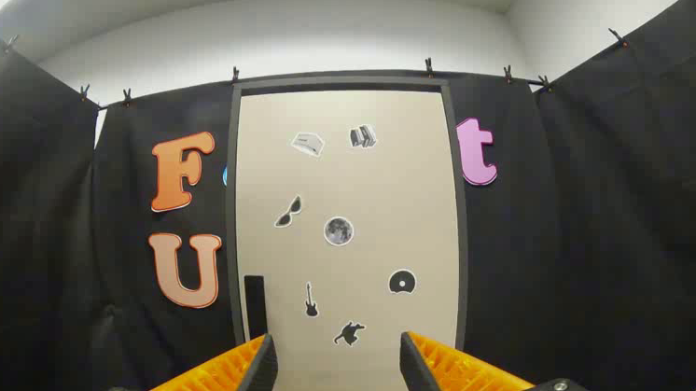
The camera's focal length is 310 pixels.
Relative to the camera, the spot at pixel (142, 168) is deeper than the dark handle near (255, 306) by 22 inches.
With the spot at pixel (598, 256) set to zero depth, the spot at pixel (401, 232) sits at -15 inches.
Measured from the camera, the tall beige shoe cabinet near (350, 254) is 17 inches away.
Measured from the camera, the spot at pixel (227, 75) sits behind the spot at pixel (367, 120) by 28 inches.
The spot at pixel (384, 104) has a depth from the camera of 19 inches.
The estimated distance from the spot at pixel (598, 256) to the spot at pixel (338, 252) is 41 inches.
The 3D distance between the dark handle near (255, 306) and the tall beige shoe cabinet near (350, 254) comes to 7 inches.
